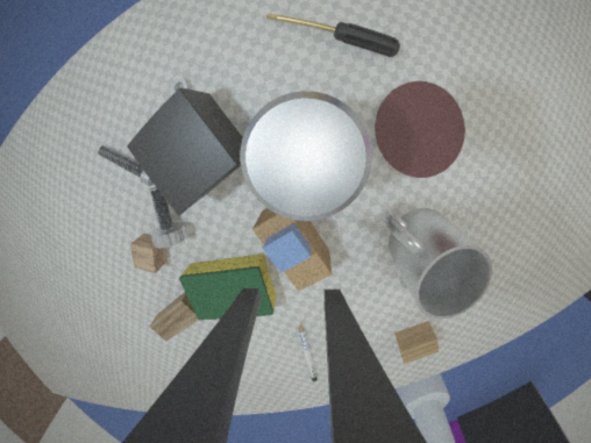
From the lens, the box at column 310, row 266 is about 0.231 m away.
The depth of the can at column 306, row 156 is 0.127 m.
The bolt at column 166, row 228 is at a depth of 0.256 m.
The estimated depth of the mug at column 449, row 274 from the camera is 0.240 m.
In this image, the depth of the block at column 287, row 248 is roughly 0.207 m.
